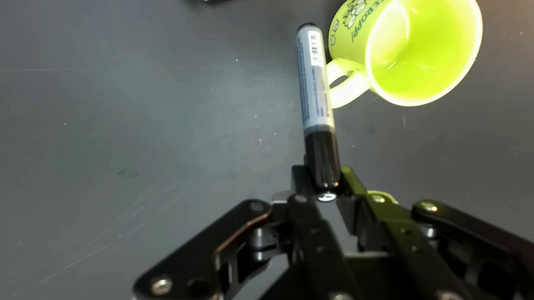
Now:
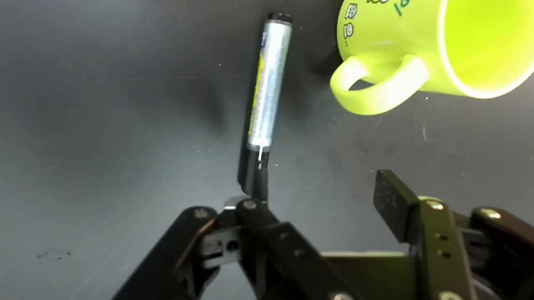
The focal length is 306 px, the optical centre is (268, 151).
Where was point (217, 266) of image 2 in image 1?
on the gripper
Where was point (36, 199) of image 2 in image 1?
[119, 139]
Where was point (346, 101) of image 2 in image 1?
hidden
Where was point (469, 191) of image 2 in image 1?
[447, 173]
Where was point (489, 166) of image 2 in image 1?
[468, 154]
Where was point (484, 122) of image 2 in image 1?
[466, 116]
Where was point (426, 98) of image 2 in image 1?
hidden
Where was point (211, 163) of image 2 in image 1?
[228, 127]
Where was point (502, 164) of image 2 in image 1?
[483, 154]
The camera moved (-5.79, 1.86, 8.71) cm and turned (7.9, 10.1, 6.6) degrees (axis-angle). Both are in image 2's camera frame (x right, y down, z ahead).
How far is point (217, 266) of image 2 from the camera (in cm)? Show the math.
Match in image 1: it moves with the camera, so can't triangulate
Depth ≈ 11.9 cm
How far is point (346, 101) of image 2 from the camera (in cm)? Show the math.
Match in image 1: hidden, so can't triangulate
Depth ≈ 18.9 cm
